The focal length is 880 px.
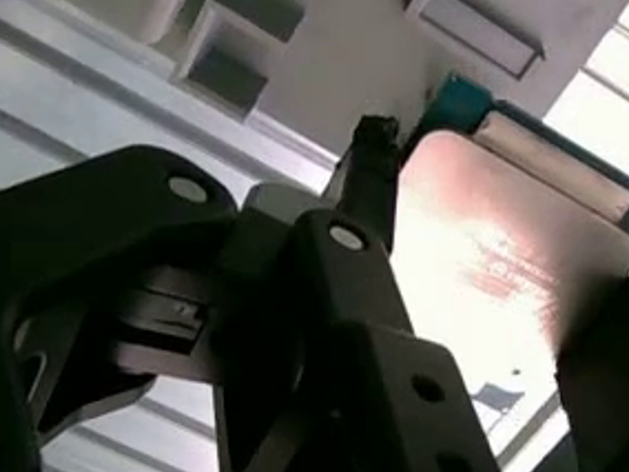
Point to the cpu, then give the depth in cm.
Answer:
[492, 286], 14.6 cm

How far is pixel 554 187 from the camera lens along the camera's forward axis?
0.446 ft

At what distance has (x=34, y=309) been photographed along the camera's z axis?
8.5 centimetres

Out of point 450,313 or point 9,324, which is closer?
point 9,324

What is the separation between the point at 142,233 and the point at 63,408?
0.022 metres

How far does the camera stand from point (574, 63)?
361mm

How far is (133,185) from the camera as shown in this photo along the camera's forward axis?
0.346 feet

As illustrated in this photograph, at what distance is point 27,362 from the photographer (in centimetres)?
9.0

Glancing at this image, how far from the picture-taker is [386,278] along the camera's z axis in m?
0.105

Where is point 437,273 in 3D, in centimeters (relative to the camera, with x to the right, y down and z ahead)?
(2.1, 0.6, 14.6)

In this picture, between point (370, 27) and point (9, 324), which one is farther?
point (370, 27)

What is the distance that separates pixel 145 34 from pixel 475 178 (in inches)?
5.12

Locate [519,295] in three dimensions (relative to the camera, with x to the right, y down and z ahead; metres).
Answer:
(0.035, 0.010, 0.146)

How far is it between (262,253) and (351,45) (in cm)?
27.6

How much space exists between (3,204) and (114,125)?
33.1cm

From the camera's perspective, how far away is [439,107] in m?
0.135

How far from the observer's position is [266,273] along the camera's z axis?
0.107 metres

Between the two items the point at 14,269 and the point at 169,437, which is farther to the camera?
the point at 169,437
